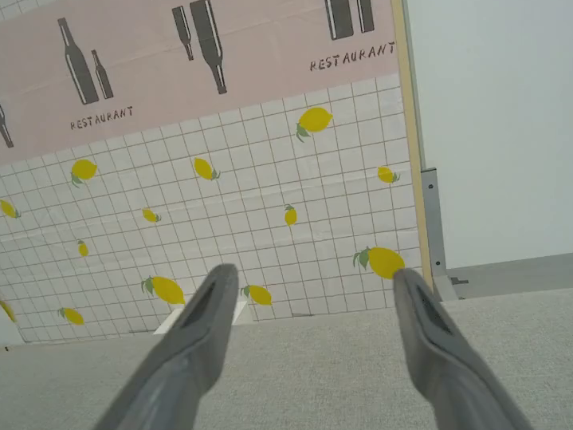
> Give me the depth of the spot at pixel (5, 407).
41.2 cm
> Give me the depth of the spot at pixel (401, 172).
85.4 cm
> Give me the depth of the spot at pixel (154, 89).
92.0 cm
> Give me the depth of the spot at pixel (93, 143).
99.0 cm
